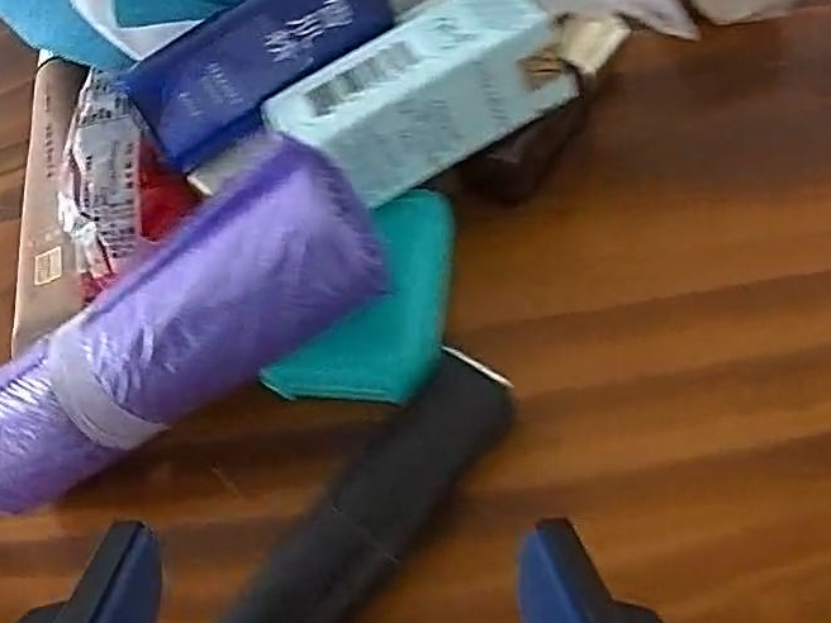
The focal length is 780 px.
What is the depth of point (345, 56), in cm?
16.7
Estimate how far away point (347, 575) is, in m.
0.143
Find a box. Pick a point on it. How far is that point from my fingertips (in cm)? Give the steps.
Where the fingertips would meet: at (344, 552), depth ~ 12.9 cm
Box: at (468, 69), depth ~ 15.2 cm
Ahead = object depth - fingertip depth = 15.2 - 12.9 = 2.3 cm
Right of the fingertips ~ 2.6 cm
Down from the fingertips ~ -9.2 cm
Straight-line distance = sqrt(ahead**2 + right**2 + down**2) = sqrt(2.3**2 + 2.6**2 + (-9.2)**2) = 9.8 cm
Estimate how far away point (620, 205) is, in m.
0.178
